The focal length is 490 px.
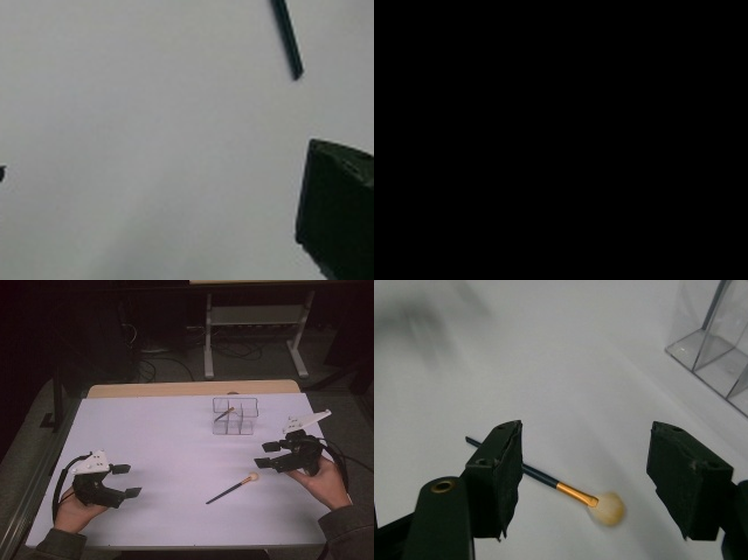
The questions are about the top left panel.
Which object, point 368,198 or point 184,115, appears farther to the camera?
point 184,115

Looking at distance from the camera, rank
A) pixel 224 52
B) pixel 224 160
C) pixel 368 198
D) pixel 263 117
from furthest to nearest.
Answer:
pixel 224 52, pixel 263 117, pixel 224 160, pixel 368 198

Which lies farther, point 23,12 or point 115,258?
point 23,12

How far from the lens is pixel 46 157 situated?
21.7cm

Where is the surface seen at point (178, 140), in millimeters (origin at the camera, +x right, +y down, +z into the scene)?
(-5, 0, 239)

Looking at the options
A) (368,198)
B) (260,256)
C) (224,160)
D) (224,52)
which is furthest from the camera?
(224,52)

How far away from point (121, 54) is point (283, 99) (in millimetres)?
90

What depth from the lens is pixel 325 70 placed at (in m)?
0.291

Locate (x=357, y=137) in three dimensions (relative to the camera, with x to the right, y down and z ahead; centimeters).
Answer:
(8.4, -0.1, 26.5)

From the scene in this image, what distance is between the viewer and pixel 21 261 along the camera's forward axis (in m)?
0.186

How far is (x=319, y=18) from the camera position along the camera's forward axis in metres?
0.320

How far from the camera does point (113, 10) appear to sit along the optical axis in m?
0.287

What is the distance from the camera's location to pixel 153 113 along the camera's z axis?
9.70 inches

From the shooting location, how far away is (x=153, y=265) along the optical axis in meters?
0.198

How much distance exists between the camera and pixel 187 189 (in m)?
0.223

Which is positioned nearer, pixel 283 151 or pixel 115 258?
pixel 115 258

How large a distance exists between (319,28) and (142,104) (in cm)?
13.1

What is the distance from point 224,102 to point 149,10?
0.079m

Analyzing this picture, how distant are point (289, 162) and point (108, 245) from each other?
0.324 ft

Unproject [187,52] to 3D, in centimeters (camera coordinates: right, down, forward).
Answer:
(-0.1, -4.9, 27.8)

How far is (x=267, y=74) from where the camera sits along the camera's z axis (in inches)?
11.00

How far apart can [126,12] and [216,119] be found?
91 mm

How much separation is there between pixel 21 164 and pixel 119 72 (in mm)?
77
